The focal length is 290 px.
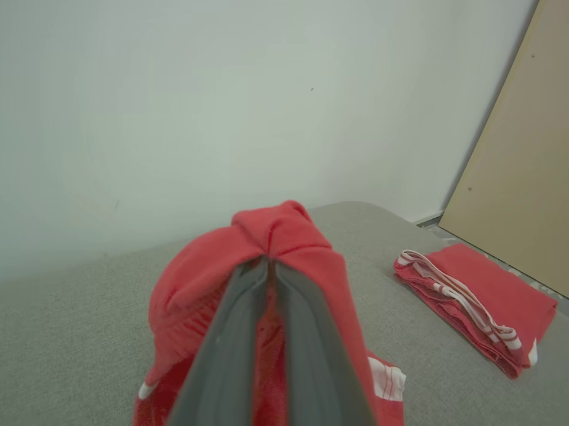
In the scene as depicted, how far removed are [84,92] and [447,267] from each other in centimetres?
56.0

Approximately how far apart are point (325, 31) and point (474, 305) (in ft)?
1.74

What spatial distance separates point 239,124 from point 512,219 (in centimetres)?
119.1

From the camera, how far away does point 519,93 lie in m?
1.08

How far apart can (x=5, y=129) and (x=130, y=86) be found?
0.554ft

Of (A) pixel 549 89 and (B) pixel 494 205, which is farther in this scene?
(B) pixel 494 205

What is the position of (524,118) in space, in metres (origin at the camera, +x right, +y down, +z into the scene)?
(0.889, -0.350, 1.080)

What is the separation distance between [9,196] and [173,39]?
0.32 metres

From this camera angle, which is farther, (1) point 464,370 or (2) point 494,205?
(2) point 494,205

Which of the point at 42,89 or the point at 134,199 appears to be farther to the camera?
the point at 134,199

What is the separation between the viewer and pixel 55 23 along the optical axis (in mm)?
328

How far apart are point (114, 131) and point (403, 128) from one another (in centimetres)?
74.7

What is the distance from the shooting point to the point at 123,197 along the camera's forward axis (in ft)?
1.52

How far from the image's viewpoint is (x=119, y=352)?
224mm

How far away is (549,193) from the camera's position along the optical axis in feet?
3.52

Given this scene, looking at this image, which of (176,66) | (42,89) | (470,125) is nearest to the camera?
(42,89)

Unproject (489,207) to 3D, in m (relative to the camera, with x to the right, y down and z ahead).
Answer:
(0.851, -0.021, 1.207)

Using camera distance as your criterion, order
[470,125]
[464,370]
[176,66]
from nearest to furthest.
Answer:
[464,370] → [176,66] → [470,125]

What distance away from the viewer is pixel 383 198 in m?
0.95

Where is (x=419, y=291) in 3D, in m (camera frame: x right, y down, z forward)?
(0.171, 0.100, 0.364)

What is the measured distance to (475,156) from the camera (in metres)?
1.21

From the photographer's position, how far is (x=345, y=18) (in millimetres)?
573

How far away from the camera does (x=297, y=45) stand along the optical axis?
0.54m
